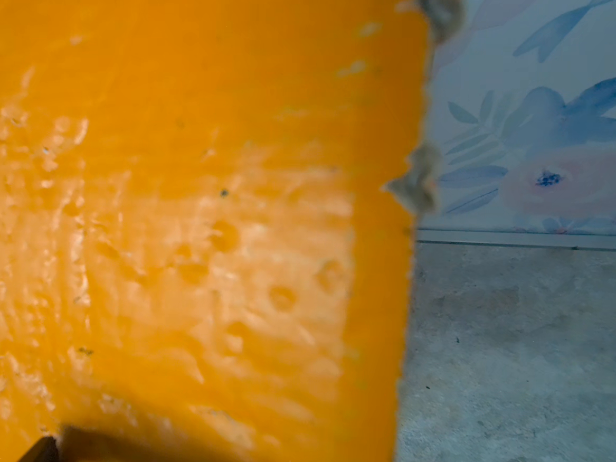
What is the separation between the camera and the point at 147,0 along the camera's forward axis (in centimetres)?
6.2

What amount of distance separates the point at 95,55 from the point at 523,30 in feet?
1.650

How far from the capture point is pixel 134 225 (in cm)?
7.0

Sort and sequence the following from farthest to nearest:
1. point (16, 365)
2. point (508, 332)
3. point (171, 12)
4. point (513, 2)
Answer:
1. point (508, 332)
2. point (513, 2)
3. point (16, 365)
4. point (171, 12)

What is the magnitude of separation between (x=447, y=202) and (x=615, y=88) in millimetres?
214

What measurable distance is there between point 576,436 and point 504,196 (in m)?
0.301

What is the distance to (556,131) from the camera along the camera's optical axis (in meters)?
0.544

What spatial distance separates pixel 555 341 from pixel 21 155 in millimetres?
632

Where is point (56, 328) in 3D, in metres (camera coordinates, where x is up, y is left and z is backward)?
(-0.021, 0.058, -0.070)

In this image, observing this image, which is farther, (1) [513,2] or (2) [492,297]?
(2) [492,297]

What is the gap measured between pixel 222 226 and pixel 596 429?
57.8 cm

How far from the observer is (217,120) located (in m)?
0.060

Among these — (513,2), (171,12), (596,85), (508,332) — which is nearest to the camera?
(171,12)

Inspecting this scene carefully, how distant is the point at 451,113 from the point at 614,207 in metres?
0.257

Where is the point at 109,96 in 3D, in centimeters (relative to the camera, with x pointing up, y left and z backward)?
(2.6, 4.1, -6.7)

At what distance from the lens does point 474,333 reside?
1.880 ft

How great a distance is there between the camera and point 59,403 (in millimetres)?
90

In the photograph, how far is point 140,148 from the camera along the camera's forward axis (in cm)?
6.6

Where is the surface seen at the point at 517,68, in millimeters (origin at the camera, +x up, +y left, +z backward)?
(169, -224, -494)

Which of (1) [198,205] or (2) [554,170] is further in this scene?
(2) [554,170]

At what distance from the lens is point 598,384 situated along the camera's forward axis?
1.707 ft

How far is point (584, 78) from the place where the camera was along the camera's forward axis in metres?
0.495

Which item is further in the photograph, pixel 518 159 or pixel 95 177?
pixel 518 159
